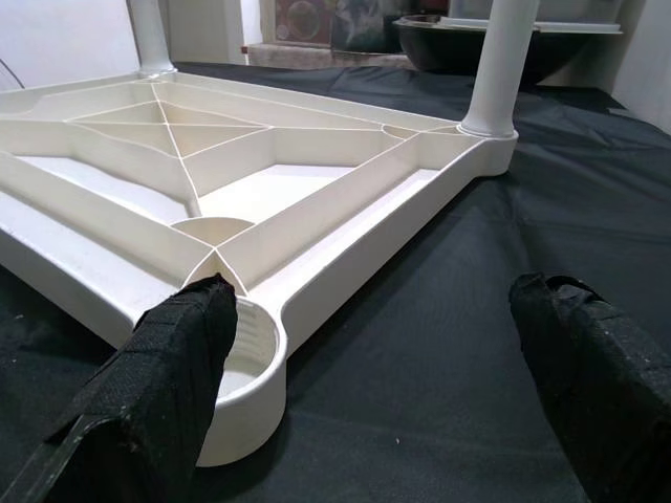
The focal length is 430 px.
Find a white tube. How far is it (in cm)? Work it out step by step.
Location: (148, 52)
Opposite edges: (135, 38), (164, 33)
Apparent size = √((164 − 135)² + (38 − 33)²) = 29 px
Physical size ≈ 4.0 cm
Distance from the camera = focal length × physical size ÷ apparent size = 430 × 4.0 ÷ 29 = 59.3 cm
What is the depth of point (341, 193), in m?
0.297
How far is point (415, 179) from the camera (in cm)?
37.8
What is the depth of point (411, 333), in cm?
21.0
